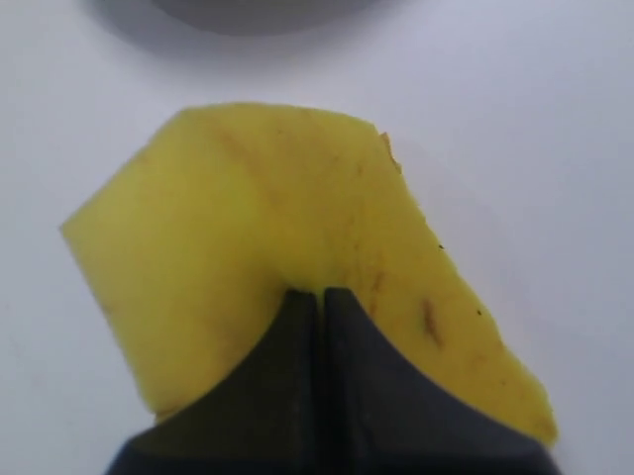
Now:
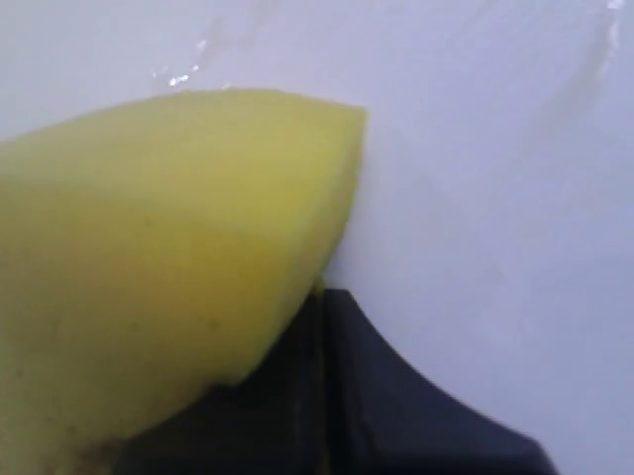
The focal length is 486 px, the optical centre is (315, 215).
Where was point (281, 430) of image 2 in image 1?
on the gripper
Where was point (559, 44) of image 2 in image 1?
[510, 260]
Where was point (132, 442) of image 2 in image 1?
on the gripper
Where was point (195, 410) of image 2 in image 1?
on the gripper
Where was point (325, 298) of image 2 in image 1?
on the gripper
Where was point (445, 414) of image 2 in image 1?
on the gripper
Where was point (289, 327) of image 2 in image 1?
on the gripper
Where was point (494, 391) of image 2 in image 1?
out of view
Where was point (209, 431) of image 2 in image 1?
on the gripper
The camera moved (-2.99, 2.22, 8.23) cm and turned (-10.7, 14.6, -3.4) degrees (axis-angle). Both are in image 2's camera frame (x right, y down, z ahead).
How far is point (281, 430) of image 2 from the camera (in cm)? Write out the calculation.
Match in image 1: it moves with the camera, so can't triangulate
Depth by eye ≈ 5.9 cm
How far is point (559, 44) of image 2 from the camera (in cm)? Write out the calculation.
Match in image 1: (510, 260)
Lens distortion: small
Corrected for the turn = (510, 260) rotated by (10.7, -14.6, 3.4) degrees = (376, 176)
Disparity in x = 376 − 559 = -183 px
Pixels from centre = 376 − 315 = 61 px
Depth = (focal length × move right − pixels from centre × move ahead) ÷ disparity = (486 × (-2.99) − 61 × 8.23) ÷ (-183) = (-1453.14 − 502.03) ÷ (-183) = -1955.17 ÷ (-183) = 10.7 cm
